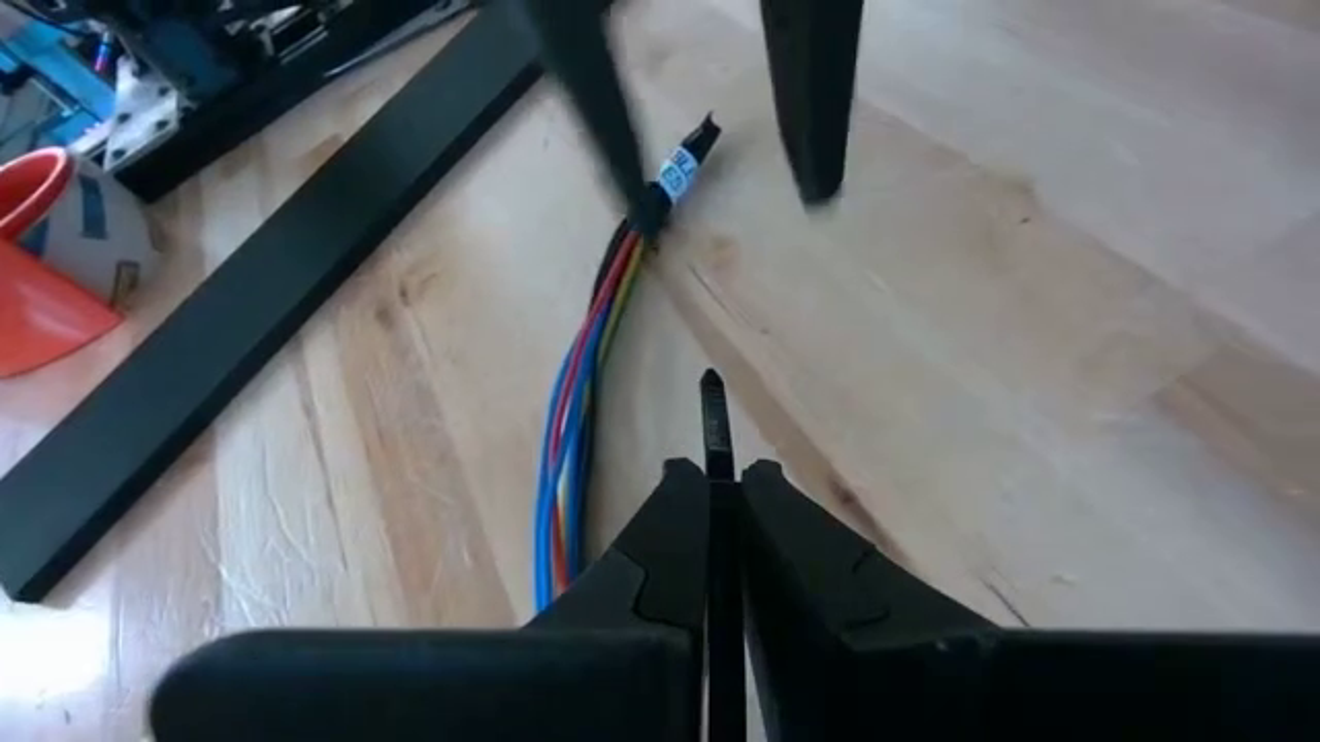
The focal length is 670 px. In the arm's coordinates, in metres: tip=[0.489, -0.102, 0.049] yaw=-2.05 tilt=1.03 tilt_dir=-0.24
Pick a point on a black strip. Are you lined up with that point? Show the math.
Black strip: at (89, 470)
Spot straight below the gripper: (798, 591)
Offset right in the picture ≈ -0.253 m
Offset up in the picture ≈ 0.068 m
Picture right, in the arm's axes = (cos(yaw), sin(yaw)) = (cos(-2.05), sin(-2.05)) = (-0.461, -0.887)
Picture up, in the arm's axes = (-sin(yaw), cos(yaw)) = (0.887, -0.461)
Move = offset right × picture right + offset up × picture up = -0.253 × (-0.461, -0.887) + 0.068 × (0.887, -0.461) = (0.177, 0.193) m
Goal = tip + move = (0.489, -0.102) + (0.177, 0.193) = (0.666, 0.091) m
Length of the move = √(0.177² + 0.193²) = 0.262 m
Lined up (within 0.02 m)? 0.262 ≥ 0.02, so no
